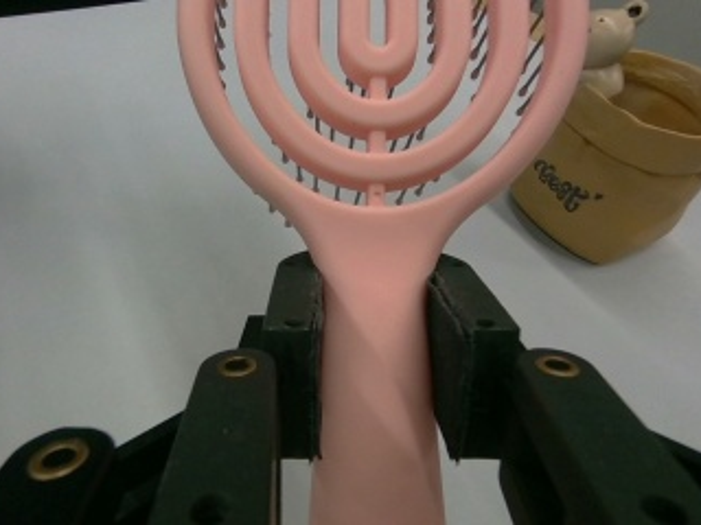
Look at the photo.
[request] Now determine: the handle near column 375, row 362 or the surface at column 592, row 324, which is farther from the camera? Tell me briefly.
[reply] Probably the surface at column 592, row 324.
[request] Find the depth of the surface at column 526, row 372. Report lengths in millimetres. Tell me briefly.
[reply] Its depth is about 62 mm.
[request] Pick the nearer of the surface at column 594, row 403 and the surface at column 36, row 25. Tell me briefly.
[reply] It looks like the surface at column 594, row 403 is nearer.
[request] The surface at column 18, row 261 from the handle near column 375, row 362, distance, in millimetres? Tell me briefly.
[reply] Best guess: 217 mm.
[request] Tell me if the surface at column 362, row 440 is farther away than the surface at column 18, row 261. Yes or no?
[reply] no
